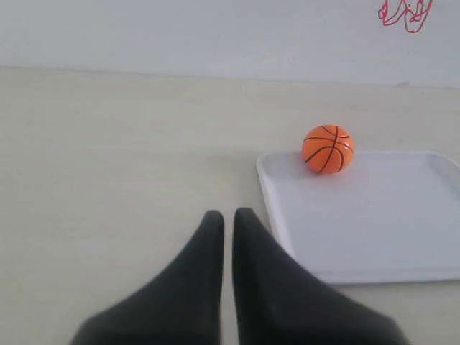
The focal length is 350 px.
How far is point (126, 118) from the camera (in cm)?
52.7
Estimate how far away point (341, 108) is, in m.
0.60
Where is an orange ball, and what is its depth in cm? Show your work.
Location: (328, 149)
Edges: (301, 149), (354, 149)
Span in pixels = 354 - 301 = 53 px
Real span: about 6.1 cm
Distance from the camera = focal length * real span / span in pixels = 350 * 6.1 / 53 = 40.3 cm
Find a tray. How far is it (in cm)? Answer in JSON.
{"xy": [388, 230], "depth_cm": 37.1}
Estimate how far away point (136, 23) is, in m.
0.59
